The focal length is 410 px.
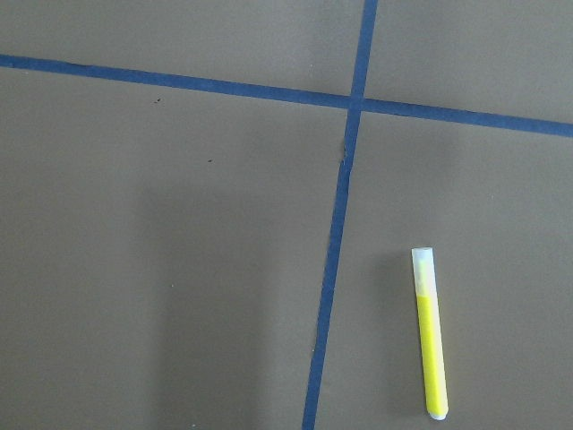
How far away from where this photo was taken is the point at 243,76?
0.333 meters

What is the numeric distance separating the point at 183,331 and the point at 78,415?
11.6 cm

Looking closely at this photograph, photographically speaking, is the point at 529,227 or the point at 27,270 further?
the point at 27,270

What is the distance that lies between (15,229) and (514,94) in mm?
419

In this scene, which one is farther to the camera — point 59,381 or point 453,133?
point 59,381

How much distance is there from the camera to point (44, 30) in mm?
343

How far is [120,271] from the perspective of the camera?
343 millimetres

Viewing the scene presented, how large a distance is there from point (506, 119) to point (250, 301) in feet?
0.812

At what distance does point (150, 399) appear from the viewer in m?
0.343

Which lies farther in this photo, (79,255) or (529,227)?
(79,255)

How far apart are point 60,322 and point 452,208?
0.335 m

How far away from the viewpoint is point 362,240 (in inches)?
13.01

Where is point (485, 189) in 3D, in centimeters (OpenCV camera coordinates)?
(15.5, -1.9, 32.4)

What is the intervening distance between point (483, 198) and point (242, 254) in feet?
0.644

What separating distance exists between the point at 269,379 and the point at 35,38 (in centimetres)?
34.2

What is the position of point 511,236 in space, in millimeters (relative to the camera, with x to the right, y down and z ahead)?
(175, 18, 323)

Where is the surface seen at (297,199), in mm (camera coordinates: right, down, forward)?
(8, -11, 333)

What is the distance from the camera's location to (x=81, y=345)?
1.134 feet

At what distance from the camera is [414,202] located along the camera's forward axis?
0.327 meters

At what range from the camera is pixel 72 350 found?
1.135ft

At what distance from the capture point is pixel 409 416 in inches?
13.01
